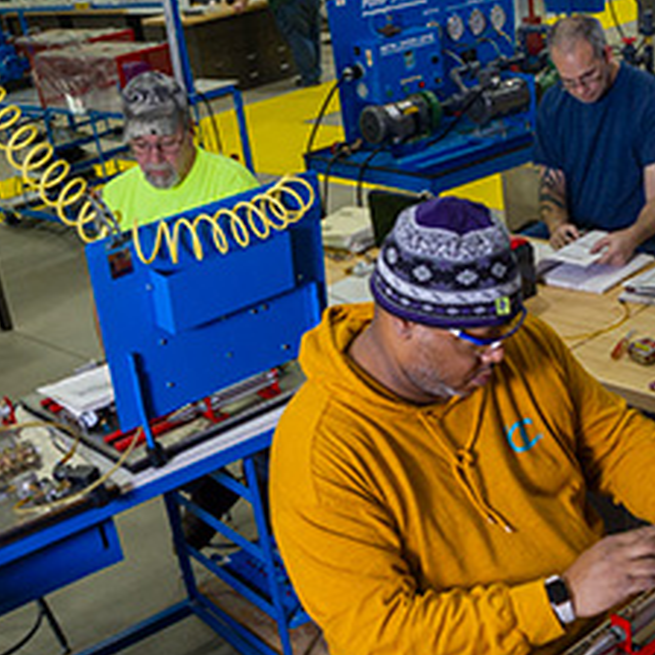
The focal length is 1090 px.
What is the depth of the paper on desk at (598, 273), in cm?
330.7
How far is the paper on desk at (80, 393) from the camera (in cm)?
270.7
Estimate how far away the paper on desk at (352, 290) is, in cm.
335.0
